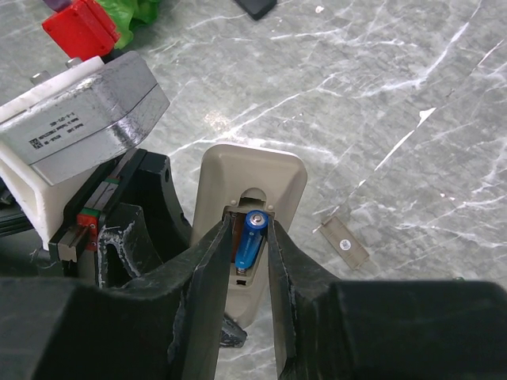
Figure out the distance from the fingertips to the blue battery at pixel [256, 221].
Roughly 8 millimeters.

